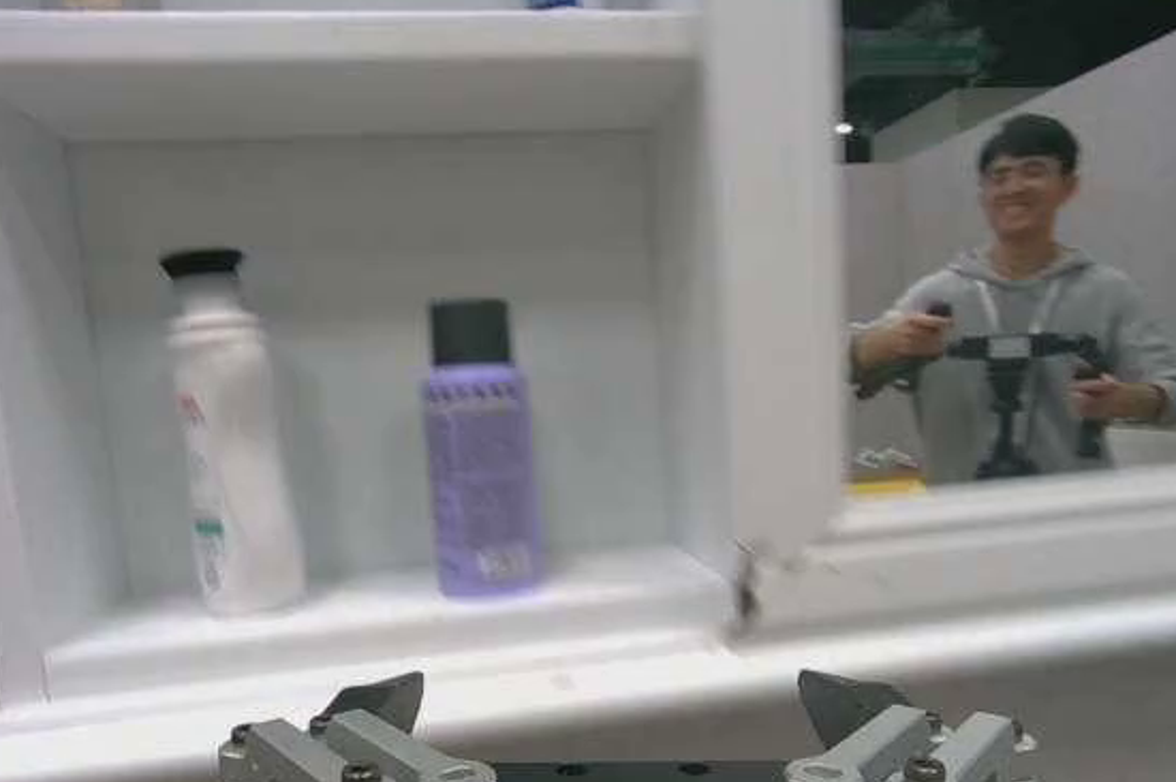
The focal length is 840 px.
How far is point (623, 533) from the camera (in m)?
0.417
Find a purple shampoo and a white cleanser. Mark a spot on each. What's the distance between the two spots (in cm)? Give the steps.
Purple shampoo: pixel (477, 454), depth ≈ 32.8 cm
White cleanser: pixel (227, 432), depth ≈ 32.0 cm
Gap across the image ≈ 9.5 cm
Depth gap = 32.8 - 32.0 = 0.8 cm
Total distance = √(gap across the image² + depth gap²) = √(9.5² + 0.8²) = 9.5 cm
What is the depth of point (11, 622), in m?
0.299
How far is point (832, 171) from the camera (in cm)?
30.0
